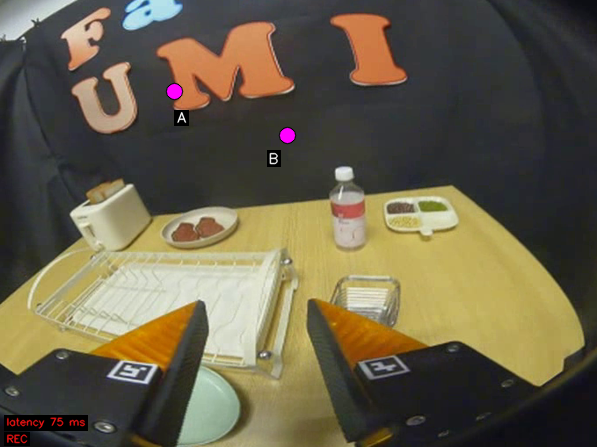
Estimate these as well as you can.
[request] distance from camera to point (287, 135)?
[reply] Looks like 29.4 in.
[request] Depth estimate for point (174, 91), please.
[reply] 27.1 in or so.
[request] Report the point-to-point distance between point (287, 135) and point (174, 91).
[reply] Somewhere around 14.3 in.
